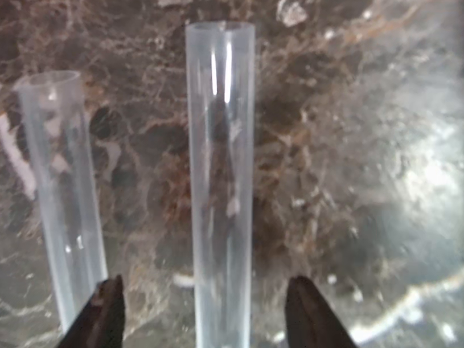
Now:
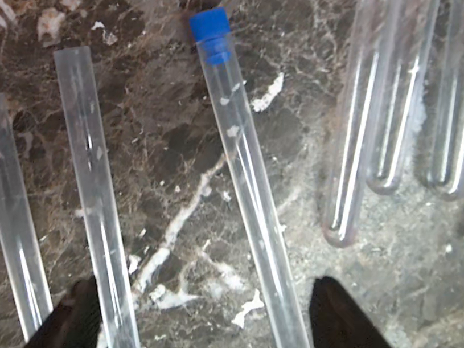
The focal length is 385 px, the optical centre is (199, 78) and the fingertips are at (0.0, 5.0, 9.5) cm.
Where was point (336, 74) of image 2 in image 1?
out of view
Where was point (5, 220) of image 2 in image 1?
[65, 256]
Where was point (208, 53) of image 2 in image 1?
out of view
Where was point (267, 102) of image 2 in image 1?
out of view
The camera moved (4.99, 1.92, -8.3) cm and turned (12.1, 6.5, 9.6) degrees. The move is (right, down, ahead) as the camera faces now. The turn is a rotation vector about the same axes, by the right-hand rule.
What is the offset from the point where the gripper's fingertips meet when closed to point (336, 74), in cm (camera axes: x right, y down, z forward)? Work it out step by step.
Same point in image 1: out of view, so can't triangulate
Estimated depth ≈ 16.3 cm
Right of the camera = (x - centre x) · depth / focal length = (336 - 199) · 16.3 / 385 = 5.8 cm
Down from the camera = (y - centre y) · depth / focal length = (74 - 78) · 16.3 / 385 = -0.2 cm
Offset = (right, down, depth) - fingertips = (5.8, -0.2, 16.3) - (0.0, 5.0, 9.5) = (5.8, -5.2, 6.8) cm
Between the fingers? no
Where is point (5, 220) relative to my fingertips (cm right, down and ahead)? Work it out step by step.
Same point in image 1: (65, 256)
Lens distortion: small
With the camera's turn undone = (65, 256) rotated by (-12.1, -6.5, -9.6) degrees = (36, 409)
Shift in y = 409 - 220 = 189 px
Pixels from centre = 409 - 78 = 331 px
Depth = (focal length · move down - pixels from centre · move ahead) / shift = (385 · 1.92 - 331 · (-8.3)) / 189 = (739.2 - (-2747.3)) / 189 = 3486.5 / 189 = 18.4 cm
Right of the camera ≈ -9.2 cm
Down from the camera ≈ 6.4 cm
Offset = (right, down, depth) - fingertips = (-9.2, 6.4, 18.4) - (0.0, 5.0, 9.5) = (-9.2, 1.4, 8.9) cm
Between the fingers? no
